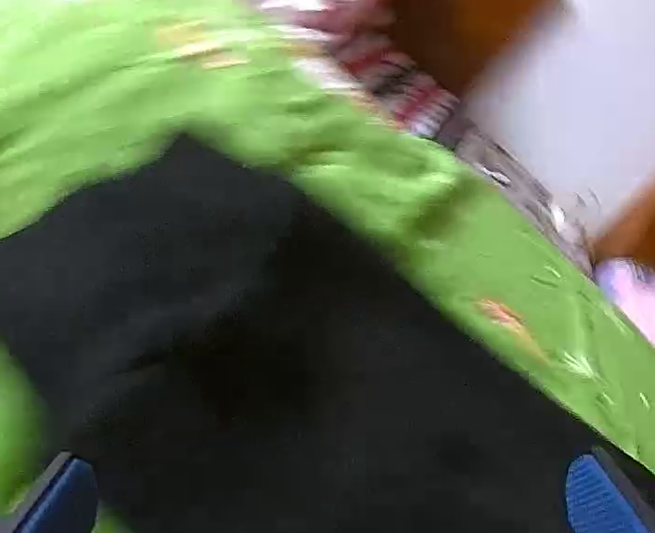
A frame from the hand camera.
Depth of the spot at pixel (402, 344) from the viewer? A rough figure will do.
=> 24 centimeters
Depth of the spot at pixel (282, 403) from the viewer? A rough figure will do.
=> 19 centimeters
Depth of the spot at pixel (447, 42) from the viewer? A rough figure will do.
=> 157 centimeters
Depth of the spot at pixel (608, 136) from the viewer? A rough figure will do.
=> 159 centimeters
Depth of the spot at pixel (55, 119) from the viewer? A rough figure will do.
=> 24 centimeters
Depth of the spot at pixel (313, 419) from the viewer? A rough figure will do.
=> 20 centimeters
